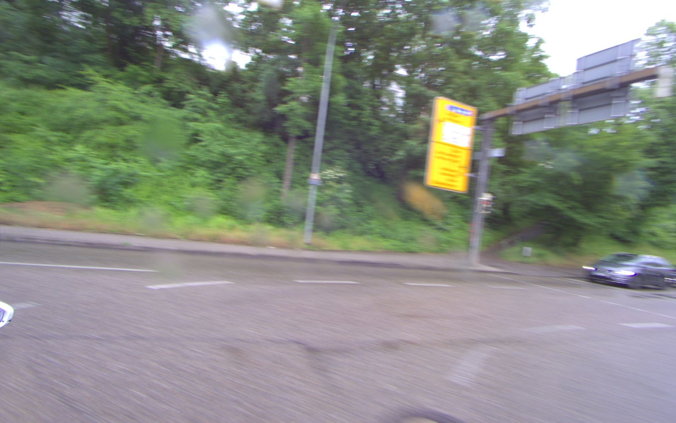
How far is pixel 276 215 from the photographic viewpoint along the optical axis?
52.9 ft

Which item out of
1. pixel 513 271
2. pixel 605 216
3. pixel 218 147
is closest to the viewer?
pixel 513 271

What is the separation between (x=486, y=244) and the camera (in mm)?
22756

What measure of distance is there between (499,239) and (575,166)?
6363 mm

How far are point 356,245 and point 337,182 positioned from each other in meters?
5.38

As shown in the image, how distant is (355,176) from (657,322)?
48.8ft

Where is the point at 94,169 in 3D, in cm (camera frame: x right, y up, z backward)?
(-1120, 228, -1587)

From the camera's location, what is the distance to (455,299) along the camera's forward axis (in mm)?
7549

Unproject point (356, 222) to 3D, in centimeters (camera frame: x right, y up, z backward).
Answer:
(89, -7, -1869)

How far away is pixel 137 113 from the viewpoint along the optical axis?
1583 centimetres

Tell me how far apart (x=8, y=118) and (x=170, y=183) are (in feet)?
23.9

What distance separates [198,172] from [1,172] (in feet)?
23.8

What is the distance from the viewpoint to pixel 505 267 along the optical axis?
1669cm

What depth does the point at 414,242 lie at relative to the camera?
57.1 feet

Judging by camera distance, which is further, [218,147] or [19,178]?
[218,147]

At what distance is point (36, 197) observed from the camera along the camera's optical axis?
1249 cm

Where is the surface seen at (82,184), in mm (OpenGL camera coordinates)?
(-10115, 1386, -13654)

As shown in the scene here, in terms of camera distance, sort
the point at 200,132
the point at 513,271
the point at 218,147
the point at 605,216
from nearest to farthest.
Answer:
the point at 513,271, the point at 218,147, the point at 200,132, the point at 605,216

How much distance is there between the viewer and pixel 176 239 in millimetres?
11352

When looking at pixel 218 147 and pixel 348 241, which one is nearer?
pixel 348 241

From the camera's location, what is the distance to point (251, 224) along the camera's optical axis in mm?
15249

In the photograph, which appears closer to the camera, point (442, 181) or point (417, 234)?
point (442, 181)

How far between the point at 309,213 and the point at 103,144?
956cm
